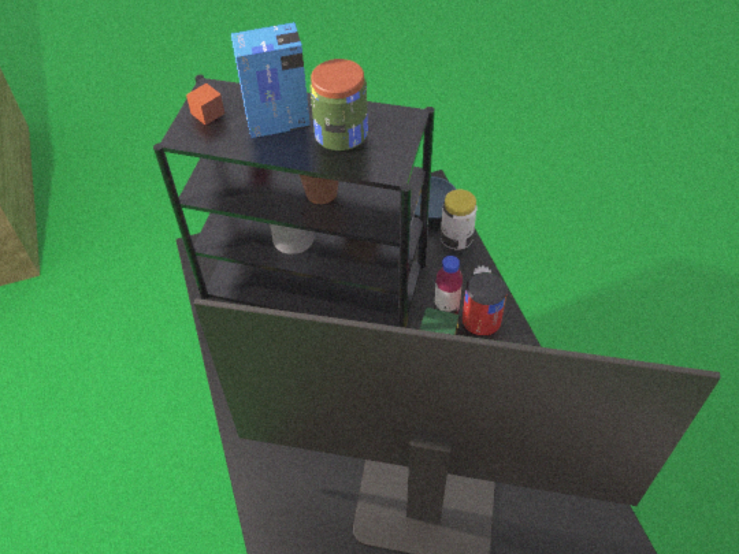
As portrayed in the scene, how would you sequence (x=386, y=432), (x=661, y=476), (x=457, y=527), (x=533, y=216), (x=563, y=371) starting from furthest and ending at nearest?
1. (x=533, y=216)
2. (x=661, y=476)
3. (x=457, y=527)
4. (x=386, y=432)
5. (x=563, y=371)

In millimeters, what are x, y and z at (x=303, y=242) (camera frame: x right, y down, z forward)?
(-123, -63, 1439)

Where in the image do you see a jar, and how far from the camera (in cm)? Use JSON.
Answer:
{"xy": [459, 219], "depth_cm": 155.8}

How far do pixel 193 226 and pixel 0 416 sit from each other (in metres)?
0.94

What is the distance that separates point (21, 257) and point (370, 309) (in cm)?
166.4

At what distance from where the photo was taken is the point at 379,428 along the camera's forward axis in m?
1.12

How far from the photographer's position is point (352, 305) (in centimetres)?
154.8

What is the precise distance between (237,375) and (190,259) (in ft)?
1.53

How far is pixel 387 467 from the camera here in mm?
1347

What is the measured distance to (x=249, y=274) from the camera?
1.60m

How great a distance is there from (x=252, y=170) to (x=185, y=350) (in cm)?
131.2

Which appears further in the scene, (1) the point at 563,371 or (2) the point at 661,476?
(2) the point at 661,476

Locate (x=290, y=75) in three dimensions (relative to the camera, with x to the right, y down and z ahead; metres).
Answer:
(-0.120, -0.305, 1.174)

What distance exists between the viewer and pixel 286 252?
1.45 meters

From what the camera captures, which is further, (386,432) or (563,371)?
(386,432)

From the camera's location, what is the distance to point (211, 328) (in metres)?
0.98

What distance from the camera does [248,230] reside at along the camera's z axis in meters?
1.49

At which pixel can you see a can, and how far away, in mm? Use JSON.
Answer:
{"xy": [483, 302], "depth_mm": 1428}

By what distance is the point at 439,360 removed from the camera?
0.94m

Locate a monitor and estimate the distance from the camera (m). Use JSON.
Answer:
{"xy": [445, 408], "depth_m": 1.034}
